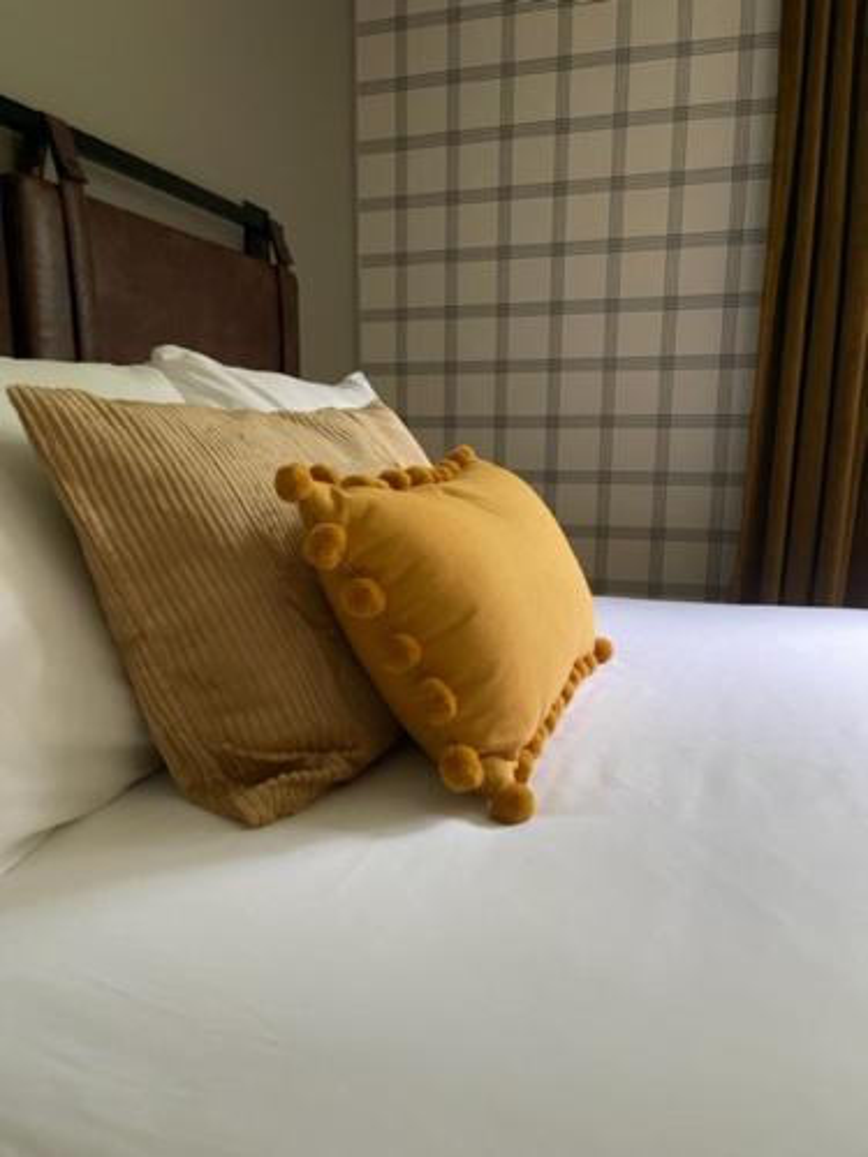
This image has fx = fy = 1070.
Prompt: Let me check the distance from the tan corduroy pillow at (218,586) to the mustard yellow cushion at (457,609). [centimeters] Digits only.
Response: 21.8

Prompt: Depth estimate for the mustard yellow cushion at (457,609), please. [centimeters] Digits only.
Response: 97.9

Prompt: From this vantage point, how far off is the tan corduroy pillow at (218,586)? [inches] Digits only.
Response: 38.2

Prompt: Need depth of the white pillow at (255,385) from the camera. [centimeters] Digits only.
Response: 145.3

